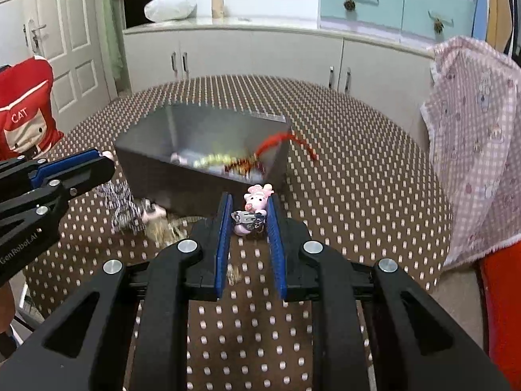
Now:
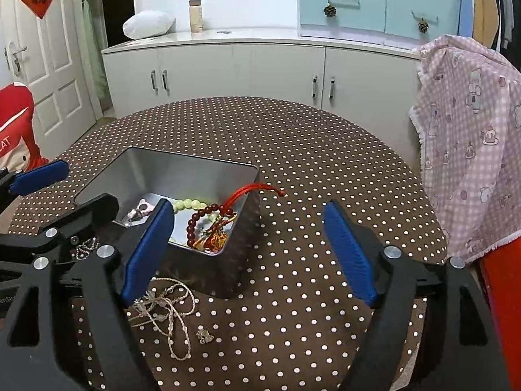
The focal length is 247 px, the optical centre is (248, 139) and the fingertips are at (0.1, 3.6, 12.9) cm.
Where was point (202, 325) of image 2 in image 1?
[231, 265]
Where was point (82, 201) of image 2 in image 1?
[120, 148]
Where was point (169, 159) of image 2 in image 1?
[205, 115]
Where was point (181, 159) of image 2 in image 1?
[216, 115]
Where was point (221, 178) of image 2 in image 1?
[251, 136]
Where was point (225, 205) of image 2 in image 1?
[255, 159]
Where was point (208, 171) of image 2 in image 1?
[238, 129]
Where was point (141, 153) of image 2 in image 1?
[178, 110]
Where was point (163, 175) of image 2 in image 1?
[196, 132]
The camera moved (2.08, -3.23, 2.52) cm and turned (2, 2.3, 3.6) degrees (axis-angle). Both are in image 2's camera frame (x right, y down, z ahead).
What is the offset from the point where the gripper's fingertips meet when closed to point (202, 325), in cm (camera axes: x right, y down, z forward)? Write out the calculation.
Match in image 1: (231, 265)
Lens distortion: too large to triangulate
Estimated depth ≈ 14.2 cm
Right of the camera ≈ -3.4 cm
Down from the camera ≈ 13.7 cm
From the fingertips = (right, down, depth) − fingertips = (-3.4, 13.7, 14.2) − (0.1, 3.6, 12.9) = (-3.5, 10.1, 1.3) cm
Would the fingertips close on that exact spot? no
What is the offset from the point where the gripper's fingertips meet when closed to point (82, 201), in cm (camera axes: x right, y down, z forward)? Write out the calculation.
Match in image 1: (120, 148)
Lens distortion: too large to triangulate
Estimated depth ≈ 17.3 cm
Right of the camera ≈ -14.4 cm
Down from the camera ≈ 5.4 cm
From the fingertips = (right, down, depth) − fingertips = (-14.4, 5.4, 17.3) − (0.1, 3.6, 12.9) = (-14.5, 1.8, 4.4) cm
Would the fingertips close on that exact spot? no
